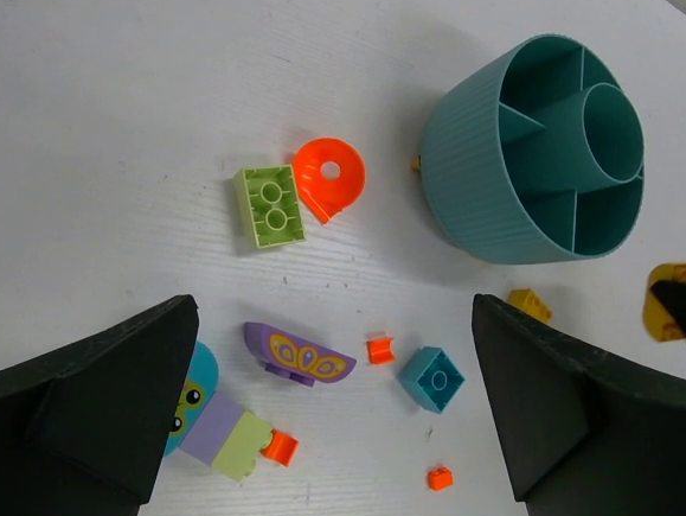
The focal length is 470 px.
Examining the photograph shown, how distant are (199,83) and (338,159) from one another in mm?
96

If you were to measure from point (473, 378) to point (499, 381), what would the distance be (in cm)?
25.1

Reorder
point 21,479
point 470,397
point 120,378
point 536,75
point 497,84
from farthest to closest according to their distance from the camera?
point 470,397 → point 536,75 → point 497,84 → point 120,378 → point 21,479

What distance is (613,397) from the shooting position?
7.0cm

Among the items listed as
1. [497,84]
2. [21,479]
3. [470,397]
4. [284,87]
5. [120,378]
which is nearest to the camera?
[21,479]

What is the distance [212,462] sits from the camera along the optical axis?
0.773 ft

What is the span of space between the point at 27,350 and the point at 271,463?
0.479ft

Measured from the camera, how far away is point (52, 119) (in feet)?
0.800

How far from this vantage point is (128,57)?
10.42 inches

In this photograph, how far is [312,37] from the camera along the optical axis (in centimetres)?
32.2

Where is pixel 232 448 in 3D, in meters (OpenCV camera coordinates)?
(-0.057, 0.099, 0.241)

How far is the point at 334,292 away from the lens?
31.1 cm

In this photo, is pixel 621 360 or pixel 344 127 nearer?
pixel 621 360

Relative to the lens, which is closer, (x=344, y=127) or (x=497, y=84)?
(x=497, y=84)

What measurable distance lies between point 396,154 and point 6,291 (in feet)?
0.833

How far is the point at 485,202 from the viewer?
28.1 cm

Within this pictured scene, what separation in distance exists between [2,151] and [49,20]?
0.251 ft

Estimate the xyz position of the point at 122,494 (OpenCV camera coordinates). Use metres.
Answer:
(-0.050, 0.053, 0.104)

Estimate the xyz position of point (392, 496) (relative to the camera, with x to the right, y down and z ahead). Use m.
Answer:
(0.034, 0.162, 0.315)

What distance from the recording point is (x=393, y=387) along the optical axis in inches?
12.77

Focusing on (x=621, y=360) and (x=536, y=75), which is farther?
(x=536, y=75)

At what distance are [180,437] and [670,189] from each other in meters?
0.565

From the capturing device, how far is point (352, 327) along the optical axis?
1.031 ft
